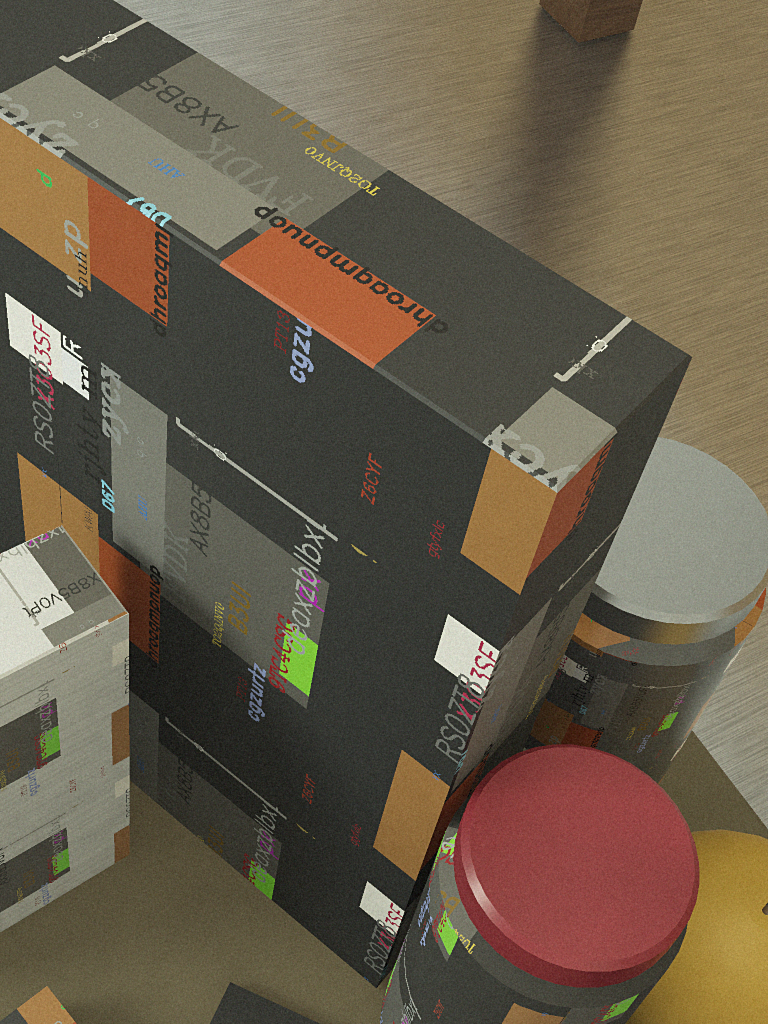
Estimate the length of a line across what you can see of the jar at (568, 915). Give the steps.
True size: about 6.9 cm
Edge pixels: (433, 864), (675, 956)
Apparent size = sqrt((675 - 433)^2 + (956 - 864)^2) = 259 px
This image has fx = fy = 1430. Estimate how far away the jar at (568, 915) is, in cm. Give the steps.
Depth = focal length * true size / apparent size = 1430 * 6.9 / 259 = 38.1 cm
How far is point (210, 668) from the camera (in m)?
0.429
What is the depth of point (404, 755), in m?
0.384
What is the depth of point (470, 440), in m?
0.290
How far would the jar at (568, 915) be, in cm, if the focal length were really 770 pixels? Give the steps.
Depth = focal length * true size / apparent size = 770 * 6.9 / 259 = 20.5 cm
